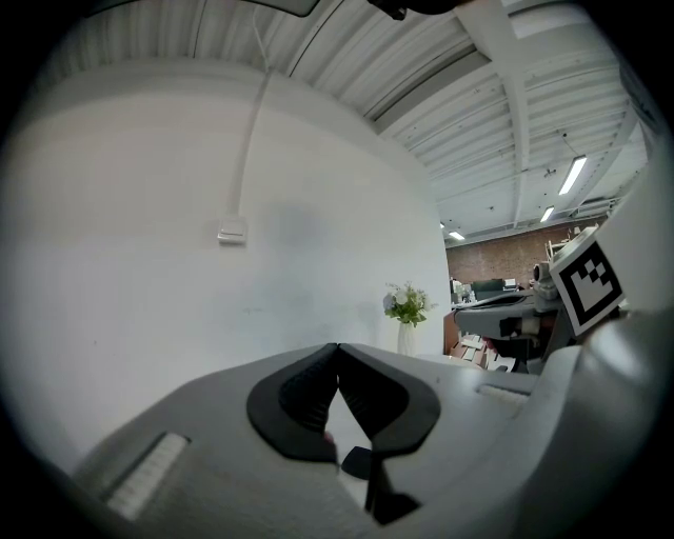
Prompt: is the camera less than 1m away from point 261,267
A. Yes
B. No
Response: A

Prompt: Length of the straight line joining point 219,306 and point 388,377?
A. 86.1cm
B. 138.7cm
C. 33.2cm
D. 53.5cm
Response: D

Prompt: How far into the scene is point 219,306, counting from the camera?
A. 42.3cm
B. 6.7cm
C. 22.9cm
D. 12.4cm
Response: A

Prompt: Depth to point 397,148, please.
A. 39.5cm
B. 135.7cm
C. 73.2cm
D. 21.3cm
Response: B

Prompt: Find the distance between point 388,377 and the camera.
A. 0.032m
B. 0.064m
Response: B

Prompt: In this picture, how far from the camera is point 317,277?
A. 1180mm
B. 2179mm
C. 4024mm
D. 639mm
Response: D

